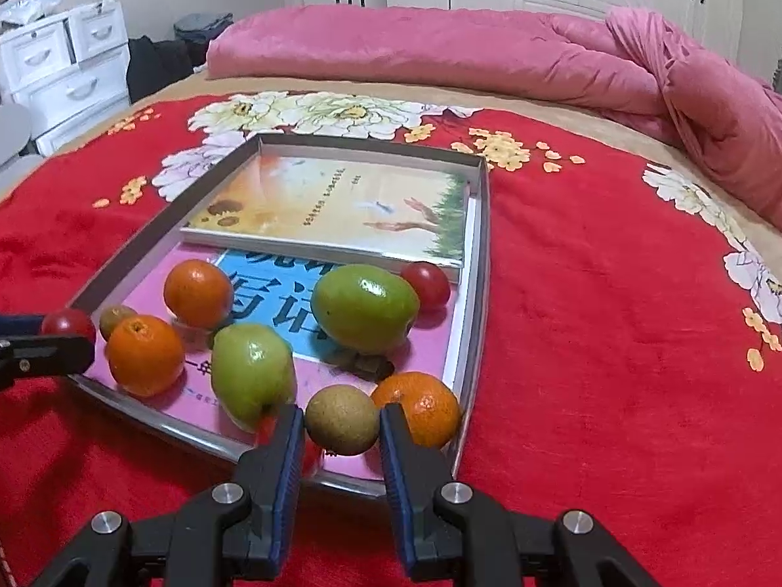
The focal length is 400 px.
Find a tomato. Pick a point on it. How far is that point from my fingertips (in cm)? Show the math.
Where the fingertips would meet: at (347, 422), depth ≈ 12.9 cm
Tomato: at (430, 283), depth ≈ 21.9 cm
Ahead = object depth - fingertip depth = 21.9 - 12.9 = 9.0 cm
Right of the fingertips ≈ 4.7 cm
Down from the fingertips ≈ -5.2 cm
Total distance = √(ahead² + right² + down²) = √(9.0² + 4.7² + (-5.2)²) = 11.4 cm
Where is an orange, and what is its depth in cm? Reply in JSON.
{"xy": [430, 404], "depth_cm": 15.0}
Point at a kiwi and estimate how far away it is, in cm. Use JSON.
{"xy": [342, 422], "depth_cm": 10.9}
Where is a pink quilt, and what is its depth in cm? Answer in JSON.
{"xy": [630, 67], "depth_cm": 48.3}
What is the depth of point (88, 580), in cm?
4.7
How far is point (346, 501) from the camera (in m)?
0.136
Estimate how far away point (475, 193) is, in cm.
31.2
